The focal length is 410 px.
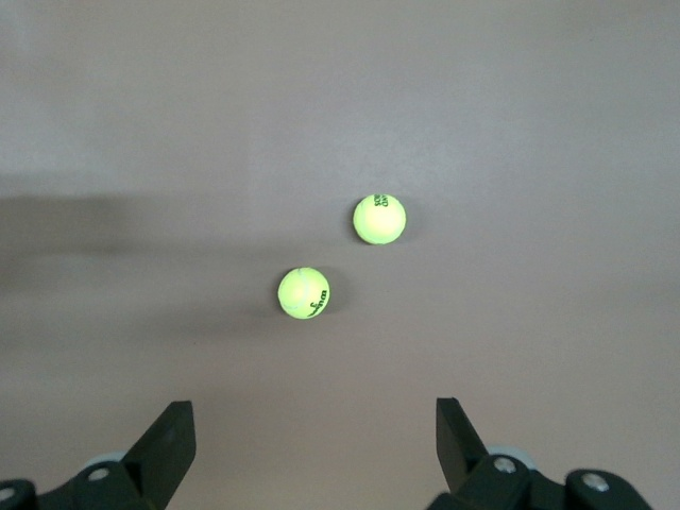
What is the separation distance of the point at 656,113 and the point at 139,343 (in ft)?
2.61

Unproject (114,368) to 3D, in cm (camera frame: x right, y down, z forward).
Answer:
(-33.1, 16.1, 59.1)

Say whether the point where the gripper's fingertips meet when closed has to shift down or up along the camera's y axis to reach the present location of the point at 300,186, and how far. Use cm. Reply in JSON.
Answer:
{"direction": "up", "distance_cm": 15.6}

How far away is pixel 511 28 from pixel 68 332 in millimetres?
741

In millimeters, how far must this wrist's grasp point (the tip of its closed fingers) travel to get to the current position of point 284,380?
462

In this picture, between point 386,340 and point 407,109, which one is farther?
point 386,340

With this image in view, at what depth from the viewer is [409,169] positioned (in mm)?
565

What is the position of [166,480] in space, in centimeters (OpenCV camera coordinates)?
(-5.5, 6.9, 12.6)

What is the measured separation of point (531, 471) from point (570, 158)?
0.57m

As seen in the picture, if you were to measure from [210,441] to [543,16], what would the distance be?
2.490 ft

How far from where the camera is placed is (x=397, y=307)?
0.59 meters

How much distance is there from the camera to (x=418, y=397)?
0.61 m

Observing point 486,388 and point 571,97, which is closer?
point 571,97

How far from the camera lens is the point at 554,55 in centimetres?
54.9

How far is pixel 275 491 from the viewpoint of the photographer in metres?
0.63

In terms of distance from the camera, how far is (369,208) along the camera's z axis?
51.4cm

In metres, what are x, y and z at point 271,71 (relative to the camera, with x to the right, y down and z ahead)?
(-0.094, -0.244, 0.540)

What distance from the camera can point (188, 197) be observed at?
56.0cm

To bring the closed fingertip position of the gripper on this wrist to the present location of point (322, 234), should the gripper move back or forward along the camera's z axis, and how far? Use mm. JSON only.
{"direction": "forward", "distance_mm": 410}

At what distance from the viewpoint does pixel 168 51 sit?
532mm

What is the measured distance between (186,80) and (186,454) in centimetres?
52.0

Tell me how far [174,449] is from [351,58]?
52.6cm

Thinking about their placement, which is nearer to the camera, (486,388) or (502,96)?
(502,96)

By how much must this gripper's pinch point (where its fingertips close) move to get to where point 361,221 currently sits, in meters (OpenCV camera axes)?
(0.035, -0.104, 0.358)

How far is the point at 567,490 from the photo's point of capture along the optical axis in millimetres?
98
